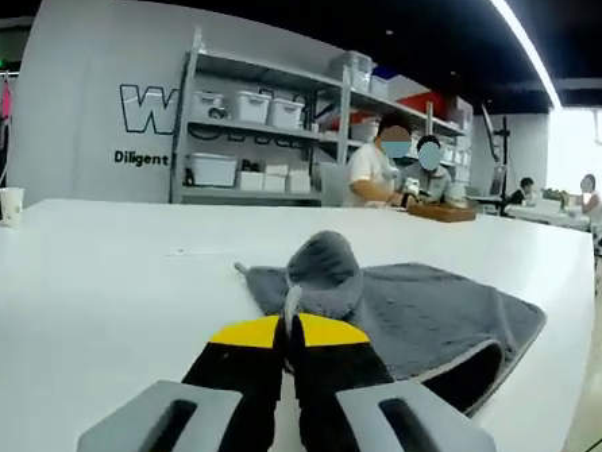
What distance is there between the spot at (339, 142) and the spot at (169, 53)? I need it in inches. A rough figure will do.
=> 76
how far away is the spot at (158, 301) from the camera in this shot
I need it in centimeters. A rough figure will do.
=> 31
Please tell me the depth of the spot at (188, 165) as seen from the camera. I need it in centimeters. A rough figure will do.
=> 233
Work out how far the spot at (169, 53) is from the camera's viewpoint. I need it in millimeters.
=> 2183
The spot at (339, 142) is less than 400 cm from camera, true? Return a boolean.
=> true
